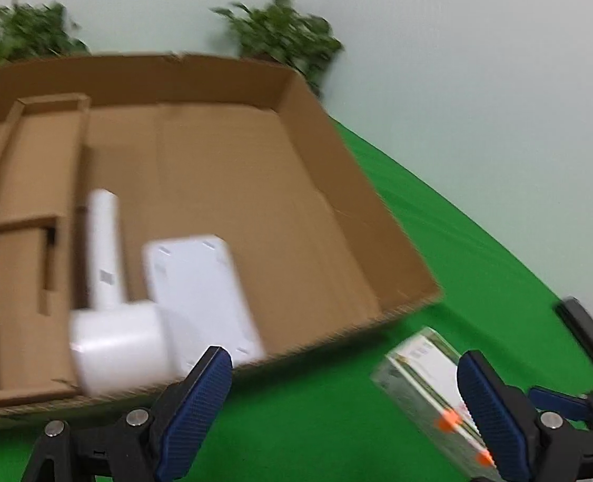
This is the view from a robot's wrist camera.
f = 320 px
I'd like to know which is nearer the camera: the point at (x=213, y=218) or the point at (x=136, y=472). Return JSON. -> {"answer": "point at (x=136, y=472)"}
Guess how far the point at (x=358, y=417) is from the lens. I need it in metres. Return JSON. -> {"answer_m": 0.202}
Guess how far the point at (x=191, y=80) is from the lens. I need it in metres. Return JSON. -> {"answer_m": 0.349}
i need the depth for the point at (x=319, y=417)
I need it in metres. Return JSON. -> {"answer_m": 0.198}
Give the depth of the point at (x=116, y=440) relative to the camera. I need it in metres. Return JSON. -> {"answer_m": 0.058}
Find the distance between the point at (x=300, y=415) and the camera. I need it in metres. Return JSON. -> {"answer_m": 0.197}
